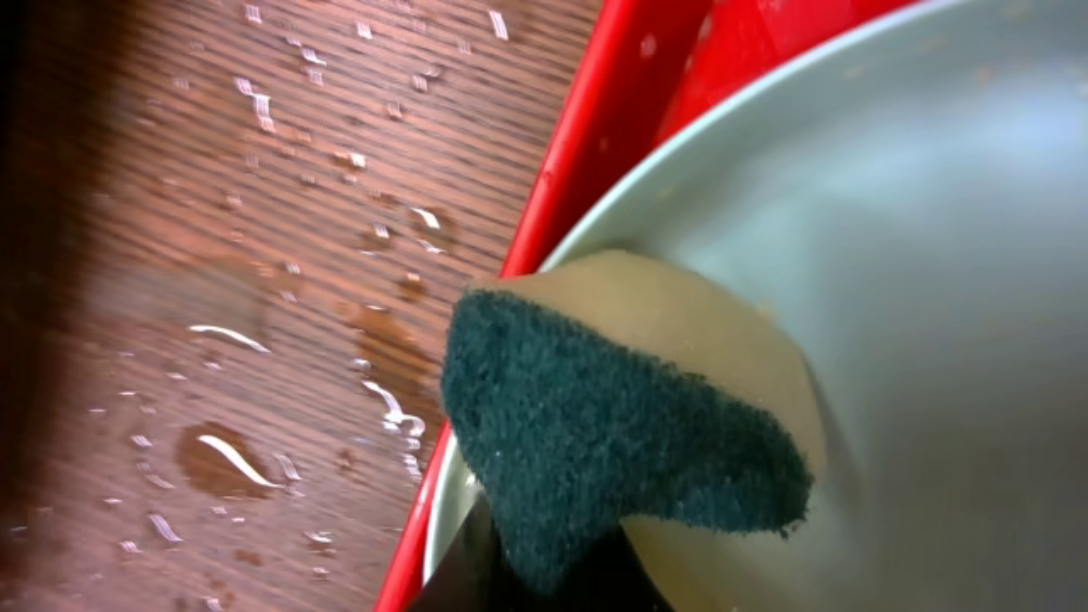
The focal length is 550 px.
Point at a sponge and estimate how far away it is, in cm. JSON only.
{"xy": [629, 391], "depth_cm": 6.0}
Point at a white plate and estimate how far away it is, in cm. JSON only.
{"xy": [867, 194], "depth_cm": 7.9}
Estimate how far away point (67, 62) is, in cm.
11.3
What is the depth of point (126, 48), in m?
0.11
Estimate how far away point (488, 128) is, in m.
0.10
